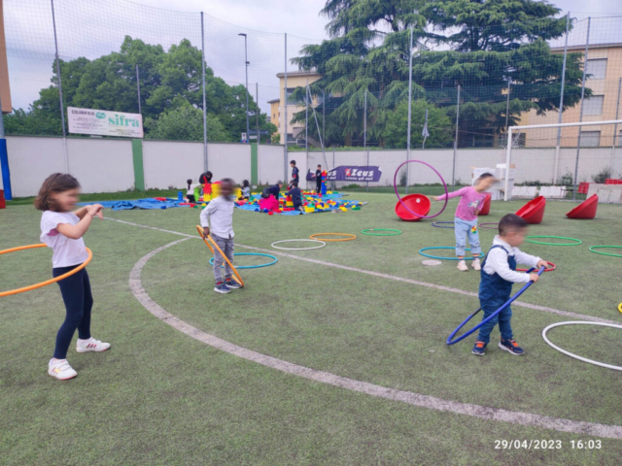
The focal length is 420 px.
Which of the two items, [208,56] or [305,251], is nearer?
[305,251]

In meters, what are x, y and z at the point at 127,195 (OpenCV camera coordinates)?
(-8.52, -1.74, 19.45)

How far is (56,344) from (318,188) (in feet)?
58.7

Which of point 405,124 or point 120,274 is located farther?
point 405,124

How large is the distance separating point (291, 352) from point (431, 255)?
13.9 ft

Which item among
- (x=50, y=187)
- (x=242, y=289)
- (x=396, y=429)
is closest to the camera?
(x=396, y=429)

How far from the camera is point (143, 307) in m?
4.84

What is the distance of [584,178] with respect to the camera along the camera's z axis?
21.3m

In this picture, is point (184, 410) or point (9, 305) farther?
point (9, 305)

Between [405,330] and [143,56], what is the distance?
48.4 m

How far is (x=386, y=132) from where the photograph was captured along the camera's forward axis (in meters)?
26.5

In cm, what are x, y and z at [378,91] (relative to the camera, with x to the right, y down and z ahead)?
(460, -963, 2848)

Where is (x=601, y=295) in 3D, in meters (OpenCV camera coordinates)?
(3.58, 0.77, 5.16)

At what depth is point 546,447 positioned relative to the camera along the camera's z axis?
2.44 meters

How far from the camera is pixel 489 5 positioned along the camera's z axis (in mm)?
29891

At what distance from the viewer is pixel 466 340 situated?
394 cm

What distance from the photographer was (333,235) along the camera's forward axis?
31.8 feet

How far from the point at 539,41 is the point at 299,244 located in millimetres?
23963

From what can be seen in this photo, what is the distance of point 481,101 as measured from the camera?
80.9 feet

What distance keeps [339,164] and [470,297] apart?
21.6m

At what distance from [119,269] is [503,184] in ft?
52.4

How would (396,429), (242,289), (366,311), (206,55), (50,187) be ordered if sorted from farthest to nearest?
(206,55) → (242,289) → (366,311) → (50,187) → (396,429)

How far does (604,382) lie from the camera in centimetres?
312
